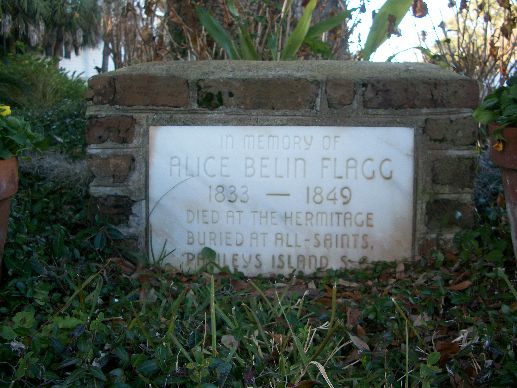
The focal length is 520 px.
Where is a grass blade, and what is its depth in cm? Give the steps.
Pixel: (213, 315)
Endpoints: (212, 275), (214, 356)
Size in pixels = √((214 − 212)² + (356 − 275)²) = 81 px
Physical size ≈ 10.5 cm
Depth = focal length × physical size / size in pixels = 520 × 10.5 / 81 = 67.4 cm
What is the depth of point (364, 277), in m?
0.898
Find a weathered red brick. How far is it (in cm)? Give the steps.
Pixel: (258, 93)
Endpoints: (197, 94), (317, 94)
Size in pixels = 317 − 197 = 120 px
Physical size ≈ 21.2 cm
Depth = focal length × physical size / size in pixels = 520 × 21.2 / 120 = 91.9 cm
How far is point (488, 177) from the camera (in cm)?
113.3
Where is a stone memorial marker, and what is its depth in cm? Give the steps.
Pixel: (281, 160)
Endpoints: (89, 160), (474, 163)
Size in pixels = √((474 − 89)² + (163 − 160)²) = 385 px
Physical size ≈ 68.8 cm
Depth = focal length × physical size / size in pixels = 520 × 68.8 / 385 = 92.9 cm
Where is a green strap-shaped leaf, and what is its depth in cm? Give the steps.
Pixel: (217, 32)
Endpoints: (196, 6), (239, 59)
Size in pixels = √((239 − 196)² + (59 − 6)²) = 68 px
Physical size ≈ 14.3 cm
Depth = focal length × physical size / size in pixels = 520 × 14.3 / 68 = 109.4 cm
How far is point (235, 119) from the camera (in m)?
0.926
